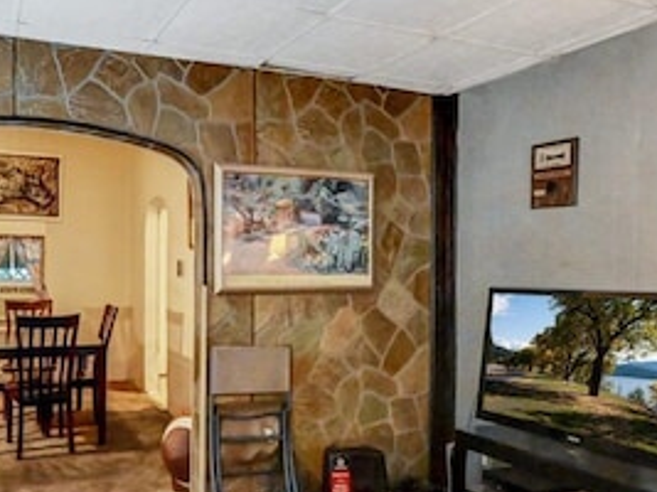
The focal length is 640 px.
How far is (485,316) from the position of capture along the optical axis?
3.82 meters

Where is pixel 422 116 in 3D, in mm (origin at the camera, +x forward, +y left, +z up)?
(4227, -551, 815)

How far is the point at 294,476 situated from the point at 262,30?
238 cm

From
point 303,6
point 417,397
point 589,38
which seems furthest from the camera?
point 417,397

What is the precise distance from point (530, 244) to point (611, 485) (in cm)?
143

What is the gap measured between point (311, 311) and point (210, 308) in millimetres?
634

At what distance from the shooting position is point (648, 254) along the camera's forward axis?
10.4ft

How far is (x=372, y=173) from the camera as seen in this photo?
4018 millimetres

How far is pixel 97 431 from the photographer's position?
484cm

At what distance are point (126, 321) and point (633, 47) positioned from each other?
18.3 feet

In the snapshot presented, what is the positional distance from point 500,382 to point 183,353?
2988 mm

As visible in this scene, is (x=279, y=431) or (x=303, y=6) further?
(x=279, y=431)

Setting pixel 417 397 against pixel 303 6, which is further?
pixel 417 397

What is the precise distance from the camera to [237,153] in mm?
3605

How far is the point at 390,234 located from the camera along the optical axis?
13.4 feet

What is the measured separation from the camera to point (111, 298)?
7116 millimetres

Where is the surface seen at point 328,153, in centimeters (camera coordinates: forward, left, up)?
(388, 4, 55)

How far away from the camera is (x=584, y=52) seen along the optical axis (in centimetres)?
348

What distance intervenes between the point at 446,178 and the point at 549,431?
5.61 feet

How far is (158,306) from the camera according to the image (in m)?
6.49

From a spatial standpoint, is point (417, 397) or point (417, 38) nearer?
point (417, 38)

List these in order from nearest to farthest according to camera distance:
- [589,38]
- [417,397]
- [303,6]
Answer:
[303,6] → [589,38] → [417,397]

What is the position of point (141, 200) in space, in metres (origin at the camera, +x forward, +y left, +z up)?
(6.85, 2.11, 0.50)
